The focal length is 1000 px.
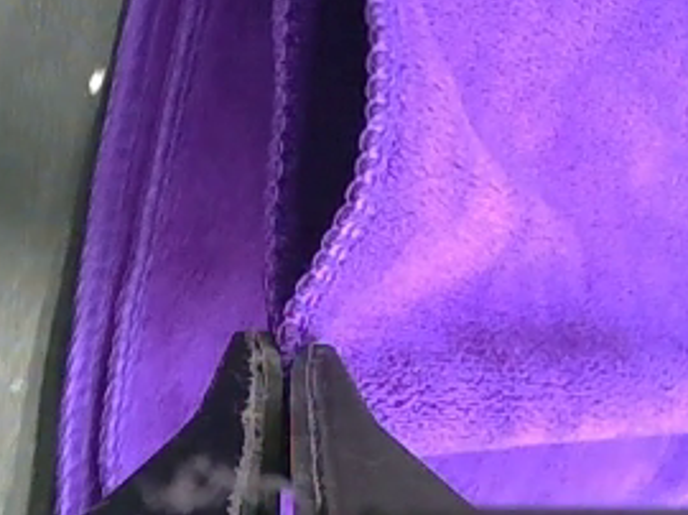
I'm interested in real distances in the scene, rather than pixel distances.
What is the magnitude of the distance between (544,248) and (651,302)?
5.1 cm

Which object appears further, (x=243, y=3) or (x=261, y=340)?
(x=243, y=3)

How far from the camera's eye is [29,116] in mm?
169

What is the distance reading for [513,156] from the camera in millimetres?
217

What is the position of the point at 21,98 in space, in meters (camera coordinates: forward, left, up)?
(0.168, 0.055, 0.027)

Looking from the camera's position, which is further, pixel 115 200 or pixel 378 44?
pixel 115 200

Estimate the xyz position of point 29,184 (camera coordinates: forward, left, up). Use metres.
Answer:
(0.173, 0.055, 0.013)

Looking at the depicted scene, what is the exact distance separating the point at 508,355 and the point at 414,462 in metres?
0.118

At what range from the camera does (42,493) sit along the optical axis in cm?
19.3

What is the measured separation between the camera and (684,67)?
10.01 inches

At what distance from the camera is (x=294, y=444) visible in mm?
101

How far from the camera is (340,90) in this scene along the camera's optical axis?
172mm

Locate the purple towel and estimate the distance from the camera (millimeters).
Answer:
(612, 205), 246 millimeters

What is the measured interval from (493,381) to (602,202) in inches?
2.50

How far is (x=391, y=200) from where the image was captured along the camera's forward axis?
0.157 m

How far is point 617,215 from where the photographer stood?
0.248m

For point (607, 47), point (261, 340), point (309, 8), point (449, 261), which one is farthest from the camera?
point (607, 47)

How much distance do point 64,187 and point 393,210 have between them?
2.40 inches
